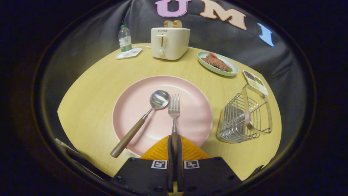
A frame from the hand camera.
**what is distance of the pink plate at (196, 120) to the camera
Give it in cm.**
18.3 cm.

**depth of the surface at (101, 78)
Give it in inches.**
10.2 in.

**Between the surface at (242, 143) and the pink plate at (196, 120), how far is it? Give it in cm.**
15.7 cm.

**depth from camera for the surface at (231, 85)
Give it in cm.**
27.6 cm.

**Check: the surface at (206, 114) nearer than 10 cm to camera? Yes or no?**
No.

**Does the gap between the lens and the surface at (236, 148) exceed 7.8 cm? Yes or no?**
Yes.

